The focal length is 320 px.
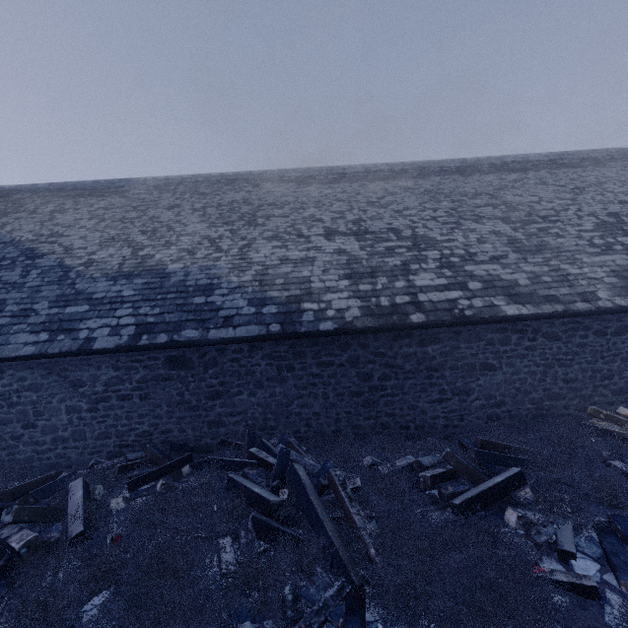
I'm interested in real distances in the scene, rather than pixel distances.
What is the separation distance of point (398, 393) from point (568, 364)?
4.02 metres

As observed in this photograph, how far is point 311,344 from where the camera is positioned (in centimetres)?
711

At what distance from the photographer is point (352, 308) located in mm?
7370

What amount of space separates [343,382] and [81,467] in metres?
6.18

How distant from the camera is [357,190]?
39.5 feet

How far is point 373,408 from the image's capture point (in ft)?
23.7

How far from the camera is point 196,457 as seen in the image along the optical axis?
7135 mm

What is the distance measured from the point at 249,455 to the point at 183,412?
196cm

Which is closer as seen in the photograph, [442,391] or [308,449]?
[308,449]

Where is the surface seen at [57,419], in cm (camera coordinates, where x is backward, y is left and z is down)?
(-700, 569, 234)

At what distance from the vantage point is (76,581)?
3.89 meters

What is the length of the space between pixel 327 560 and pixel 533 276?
781 cm

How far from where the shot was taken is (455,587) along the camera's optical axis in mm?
3516

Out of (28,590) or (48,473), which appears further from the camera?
(48,473)

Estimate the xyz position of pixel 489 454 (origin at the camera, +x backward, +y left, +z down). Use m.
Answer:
(-5.55, -3.09, 2.49)

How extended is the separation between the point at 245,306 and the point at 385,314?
329cm

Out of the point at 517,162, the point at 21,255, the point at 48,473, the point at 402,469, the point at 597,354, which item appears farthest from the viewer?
the point at 517,162

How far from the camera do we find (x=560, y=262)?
27.4 feet

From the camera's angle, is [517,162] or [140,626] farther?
[517,162]

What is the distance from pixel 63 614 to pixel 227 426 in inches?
147

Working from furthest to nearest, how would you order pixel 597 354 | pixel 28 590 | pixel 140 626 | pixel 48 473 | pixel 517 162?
pixel 517 162
pixel 597 354
pixel 48 473
pixel 28 590
pixel 140 626

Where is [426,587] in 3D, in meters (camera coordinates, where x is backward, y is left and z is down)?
(-3.50, -1.25, 3.04)

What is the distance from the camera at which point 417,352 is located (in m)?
7.19
